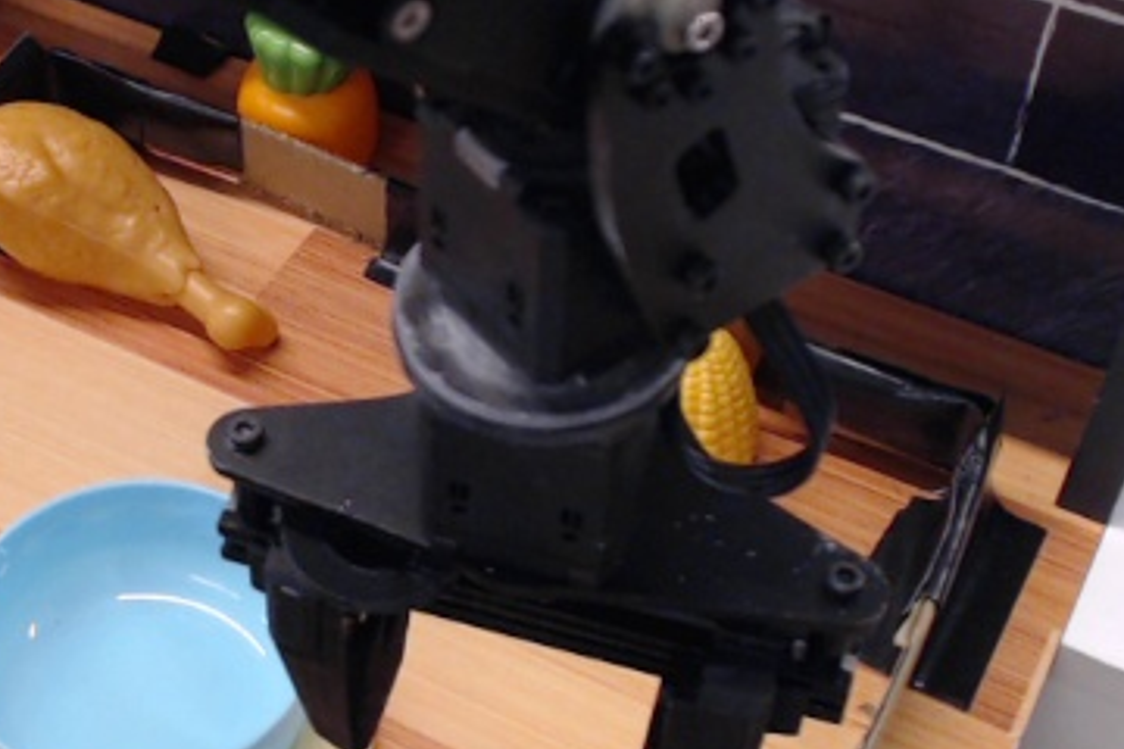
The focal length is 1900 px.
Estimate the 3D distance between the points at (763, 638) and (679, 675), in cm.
1.4
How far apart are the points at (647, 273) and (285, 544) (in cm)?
10.1
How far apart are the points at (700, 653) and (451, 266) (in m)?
0.08
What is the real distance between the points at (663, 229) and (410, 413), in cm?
9.2
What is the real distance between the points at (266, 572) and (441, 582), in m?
0.03
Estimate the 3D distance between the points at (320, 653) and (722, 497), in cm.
6.9
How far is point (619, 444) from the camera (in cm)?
24.6
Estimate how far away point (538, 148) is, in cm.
21.8
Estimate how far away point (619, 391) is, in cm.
23.7
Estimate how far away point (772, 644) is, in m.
0.28
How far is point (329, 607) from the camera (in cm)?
29.2
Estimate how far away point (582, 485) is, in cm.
25.4
